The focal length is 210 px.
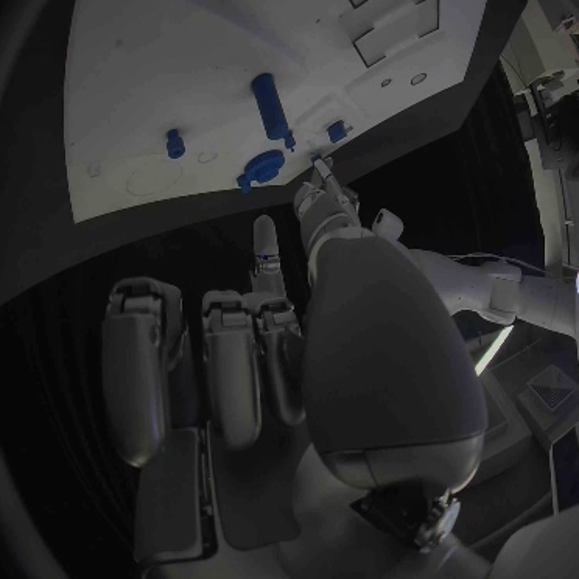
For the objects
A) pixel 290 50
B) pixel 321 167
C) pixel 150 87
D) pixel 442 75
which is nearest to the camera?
pixel 150 87

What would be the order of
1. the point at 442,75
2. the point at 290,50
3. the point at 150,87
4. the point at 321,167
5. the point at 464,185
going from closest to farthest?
the point at 150,87
the point at 290,50
the point at 442,75
the point at 321,167
the point at 464,185

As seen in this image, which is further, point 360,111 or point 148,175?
point 360,111

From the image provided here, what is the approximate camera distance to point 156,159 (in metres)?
0.16

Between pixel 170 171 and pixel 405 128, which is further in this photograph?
pixel 405 128

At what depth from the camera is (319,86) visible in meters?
0.16

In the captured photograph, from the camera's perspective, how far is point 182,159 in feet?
0.61

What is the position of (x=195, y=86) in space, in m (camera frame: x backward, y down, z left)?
(-0.099, -0.099, 0.062)

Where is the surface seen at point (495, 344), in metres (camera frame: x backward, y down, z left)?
(-1.159, 0.407, -1.668)

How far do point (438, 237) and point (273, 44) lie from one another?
141.2 centimetres

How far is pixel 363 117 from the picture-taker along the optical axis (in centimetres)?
24.4

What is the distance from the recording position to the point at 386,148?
46.7 cm

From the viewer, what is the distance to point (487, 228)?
2.900ft

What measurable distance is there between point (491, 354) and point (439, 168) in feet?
4.15

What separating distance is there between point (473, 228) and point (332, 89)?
1351 mm

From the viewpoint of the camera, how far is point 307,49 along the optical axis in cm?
11.3

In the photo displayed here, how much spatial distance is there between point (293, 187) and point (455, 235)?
3.834 feet

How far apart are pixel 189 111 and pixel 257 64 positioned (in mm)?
54

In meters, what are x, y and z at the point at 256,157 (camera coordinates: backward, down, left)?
(-0.262, -0.143, 0.048)

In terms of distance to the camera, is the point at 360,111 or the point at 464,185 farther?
the point at 464,185

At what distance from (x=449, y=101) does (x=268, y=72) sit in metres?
0.38

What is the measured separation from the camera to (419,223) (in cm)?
116.3

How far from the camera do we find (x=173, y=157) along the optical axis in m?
0.13
